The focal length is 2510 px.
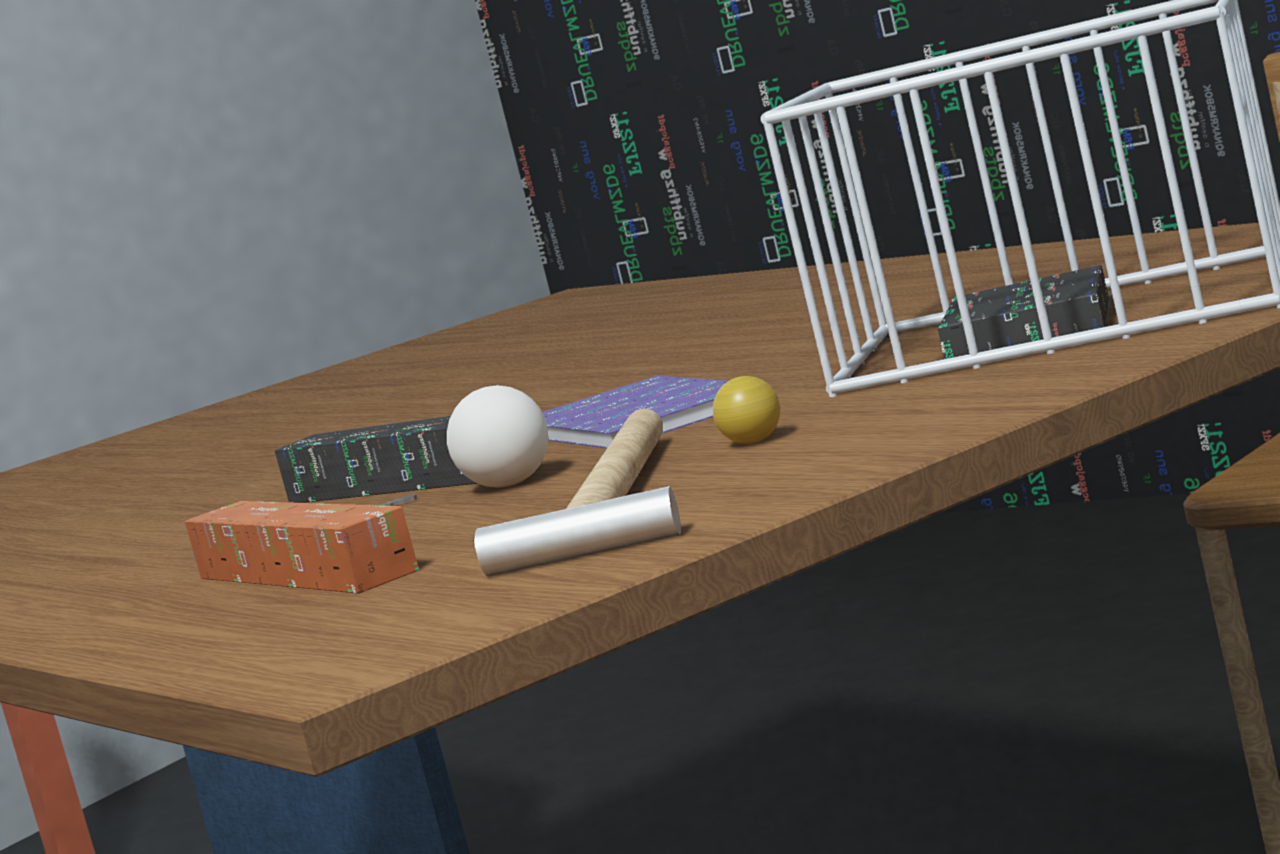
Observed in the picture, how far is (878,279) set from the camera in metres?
1.655

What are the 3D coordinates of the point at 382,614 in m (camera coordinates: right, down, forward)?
(-0.139, 0.101, 1.356)

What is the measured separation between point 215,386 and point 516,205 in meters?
0.925

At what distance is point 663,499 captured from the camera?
4.453 ft

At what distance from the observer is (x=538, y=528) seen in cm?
136.8

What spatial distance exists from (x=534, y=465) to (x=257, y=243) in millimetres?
3116

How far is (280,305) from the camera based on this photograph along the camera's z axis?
469.4cm

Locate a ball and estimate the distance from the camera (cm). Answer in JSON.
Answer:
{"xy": [497, 436], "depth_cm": 161.6}

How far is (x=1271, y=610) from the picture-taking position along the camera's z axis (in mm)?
3672

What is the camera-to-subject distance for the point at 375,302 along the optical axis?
488.4 centimetres

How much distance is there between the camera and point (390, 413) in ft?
7.071

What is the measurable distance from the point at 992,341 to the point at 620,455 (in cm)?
30.9

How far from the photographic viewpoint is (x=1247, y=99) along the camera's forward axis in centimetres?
167.1

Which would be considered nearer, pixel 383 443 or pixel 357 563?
pixel 357 563

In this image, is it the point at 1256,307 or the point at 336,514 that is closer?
the point at 336,514

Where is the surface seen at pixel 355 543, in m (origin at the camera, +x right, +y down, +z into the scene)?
(-0.162, 0.066, 1.425)

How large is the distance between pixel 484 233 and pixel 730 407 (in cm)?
361.6

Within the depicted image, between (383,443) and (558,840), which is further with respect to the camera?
(558,840)
